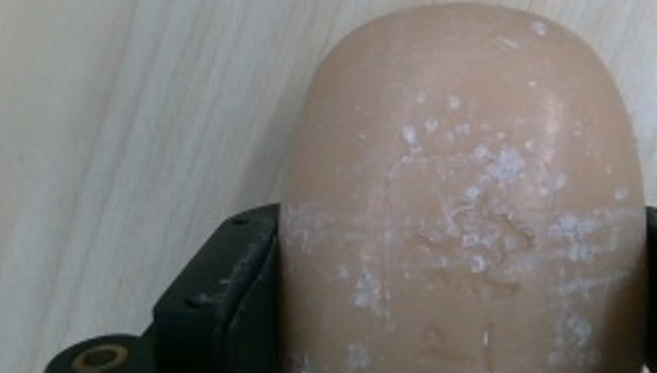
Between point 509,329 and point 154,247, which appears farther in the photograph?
point 154,247

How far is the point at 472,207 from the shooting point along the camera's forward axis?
73 mm

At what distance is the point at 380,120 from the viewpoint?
0.08 meters

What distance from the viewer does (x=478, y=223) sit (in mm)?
72

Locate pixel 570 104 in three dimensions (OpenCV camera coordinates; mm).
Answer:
(33, -11, 76)

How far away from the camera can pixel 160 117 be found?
12.6 centimetres

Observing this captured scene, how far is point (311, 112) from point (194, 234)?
0.161 ft

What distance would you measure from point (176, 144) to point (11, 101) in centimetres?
3.5

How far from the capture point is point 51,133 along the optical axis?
0.13 metres

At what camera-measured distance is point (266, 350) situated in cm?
8.2

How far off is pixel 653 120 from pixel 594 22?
0.02 m

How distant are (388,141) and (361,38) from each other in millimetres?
19

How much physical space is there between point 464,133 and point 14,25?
102 mm

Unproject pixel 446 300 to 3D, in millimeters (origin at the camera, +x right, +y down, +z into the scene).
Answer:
(15, 15, 72)

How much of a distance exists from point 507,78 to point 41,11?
0.330 feet

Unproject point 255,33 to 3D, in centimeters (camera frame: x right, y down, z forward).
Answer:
(-1.5, -3.2, 12.4)

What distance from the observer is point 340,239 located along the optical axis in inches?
3.03

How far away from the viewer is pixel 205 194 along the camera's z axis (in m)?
0.12

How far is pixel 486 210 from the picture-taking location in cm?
7.2

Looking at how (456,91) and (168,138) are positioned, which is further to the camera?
(168,138)

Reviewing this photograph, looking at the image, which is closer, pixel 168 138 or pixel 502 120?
pixel 502 120
